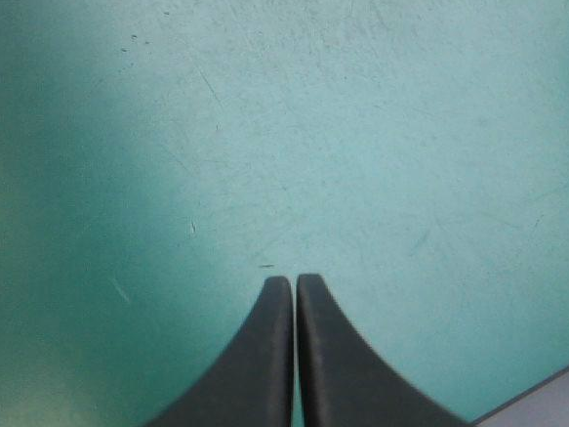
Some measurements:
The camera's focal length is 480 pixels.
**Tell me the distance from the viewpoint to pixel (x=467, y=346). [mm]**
303 millimeters

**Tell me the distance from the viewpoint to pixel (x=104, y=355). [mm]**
288 millimeters

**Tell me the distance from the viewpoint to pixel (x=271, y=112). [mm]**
337 millimeters

